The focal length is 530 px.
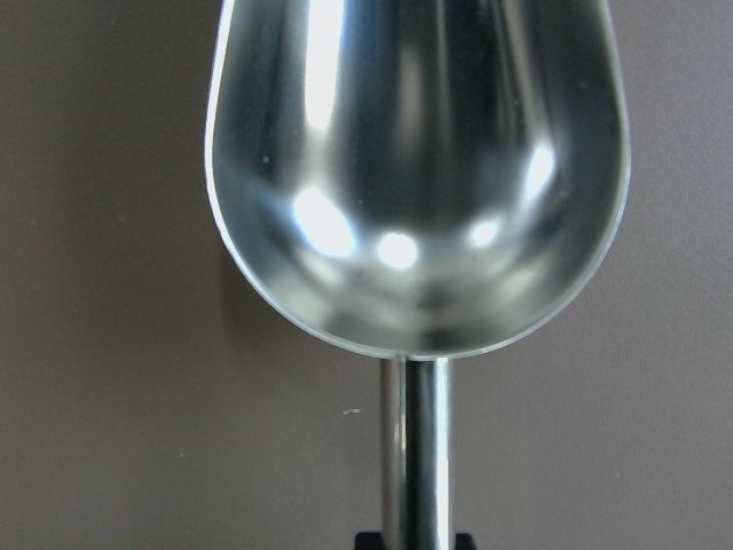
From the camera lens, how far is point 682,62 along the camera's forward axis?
0.167 m

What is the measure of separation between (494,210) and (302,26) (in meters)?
0.068

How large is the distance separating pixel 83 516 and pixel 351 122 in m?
0.160

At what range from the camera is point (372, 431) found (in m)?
0.181

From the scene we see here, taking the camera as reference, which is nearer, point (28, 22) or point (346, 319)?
point (346, 319)

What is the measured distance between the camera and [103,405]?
176mm

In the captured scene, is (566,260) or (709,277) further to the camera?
(709,277)

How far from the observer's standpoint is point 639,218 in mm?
174

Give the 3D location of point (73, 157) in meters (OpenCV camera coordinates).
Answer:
(-0.091, -0.036, 0.164)

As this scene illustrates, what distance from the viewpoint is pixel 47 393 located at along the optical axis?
6.87 inches

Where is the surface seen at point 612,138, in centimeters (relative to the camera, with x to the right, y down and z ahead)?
(6.5, -3.6, 14.0)

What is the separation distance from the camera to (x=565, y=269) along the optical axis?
134 millimetres

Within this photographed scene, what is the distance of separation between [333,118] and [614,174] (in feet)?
0.245

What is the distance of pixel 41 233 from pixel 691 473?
0.235 m

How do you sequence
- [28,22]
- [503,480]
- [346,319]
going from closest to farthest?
[346,319]
[28,22]
[503,480]

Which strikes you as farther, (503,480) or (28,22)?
(503,480)

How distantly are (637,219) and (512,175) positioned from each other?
63 millimetres

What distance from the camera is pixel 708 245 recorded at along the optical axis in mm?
176

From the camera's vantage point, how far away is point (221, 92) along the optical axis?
0.435 ft

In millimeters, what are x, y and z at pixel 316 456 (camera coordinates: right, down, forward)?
(-18, 63, 181)

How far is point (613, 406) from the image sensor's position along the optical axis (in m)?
0.183

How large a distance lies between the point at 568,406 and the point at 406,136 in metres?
0.110

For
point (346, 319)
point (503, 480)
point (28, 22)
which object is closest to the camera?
point (346, 319)
